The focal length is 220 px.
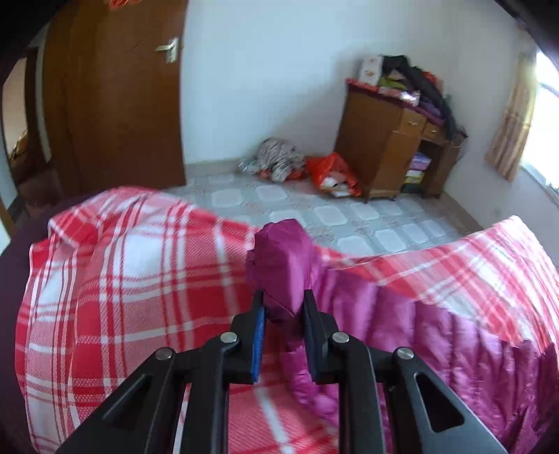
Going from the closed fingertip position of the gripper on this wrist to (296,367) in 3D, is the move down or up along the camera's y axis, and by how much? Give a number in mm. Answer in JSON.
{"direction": "down", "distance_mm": 51}

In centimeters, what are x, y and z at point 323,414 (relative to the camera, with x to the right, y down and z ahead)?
(2.9, 11.8, 10.9)

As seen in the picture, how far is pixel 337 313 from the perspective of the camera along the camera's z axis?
0.169 meters

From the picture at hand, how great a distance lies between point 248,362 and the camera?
0.067 metres

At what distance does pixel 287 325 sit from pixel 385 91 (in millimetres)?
1515

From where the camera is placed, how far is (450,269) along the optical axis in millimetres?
251

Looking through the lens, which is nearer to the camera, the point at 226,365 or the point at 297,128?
the point at 226,365

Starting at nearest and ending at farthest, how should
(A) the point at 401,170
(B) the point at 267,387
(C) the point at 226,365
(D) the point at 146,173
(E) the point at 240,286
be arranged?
1. (C) the point at 226,365
2. (B) the point at 267,387
3. (E) the point at 240,286
4. (D) the point at 146,173
5. (A) the point at 401,170

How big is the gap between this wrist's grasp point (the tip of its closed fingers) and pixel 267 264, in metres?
0.026

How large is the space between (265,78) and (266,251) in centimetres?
150.5

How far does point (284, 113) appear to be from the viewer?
1393mm

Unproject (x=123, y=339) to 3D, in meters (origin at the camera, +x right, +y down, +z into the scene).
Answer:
(-0.129, 0.082, 0.129)

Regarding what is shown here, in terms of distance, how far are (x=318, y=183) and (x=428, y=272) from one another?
1275 millimetres

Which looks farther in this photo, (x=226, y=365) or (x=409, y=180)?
(x=409, y=180)

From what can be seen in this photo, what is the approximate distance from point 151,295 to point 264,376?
117 millimetres

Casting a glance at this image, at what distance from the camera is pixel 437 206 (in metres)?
1.730

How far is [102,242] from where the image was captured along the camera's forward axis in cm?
18.1

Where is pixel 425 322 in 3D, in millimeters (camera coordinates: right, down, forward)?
(141, 80, 165)

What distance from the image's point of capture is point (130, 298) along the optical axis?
0.507ft

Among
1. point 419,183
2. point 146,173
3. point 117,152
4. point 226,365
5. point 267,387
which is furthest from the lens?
point 419,183

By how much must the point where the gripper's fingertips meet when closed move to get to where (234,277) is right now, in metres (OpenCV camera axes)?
(-0.042, -0.001, 0.062)

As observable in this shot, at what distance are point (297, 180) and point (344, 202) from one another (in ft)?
1.268

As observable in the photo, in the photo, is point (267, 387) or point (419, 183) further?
point (419, 183)

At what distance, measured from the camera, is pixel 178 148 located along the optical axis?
1.150m

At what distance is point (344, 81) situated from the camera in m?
1.297

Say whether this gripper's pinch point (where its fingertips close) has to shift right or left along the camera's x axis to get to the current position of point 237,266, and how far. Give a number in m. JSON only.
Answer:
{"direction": "left", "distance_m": 0.042}

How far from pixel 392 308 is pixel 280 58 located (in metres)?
1.554
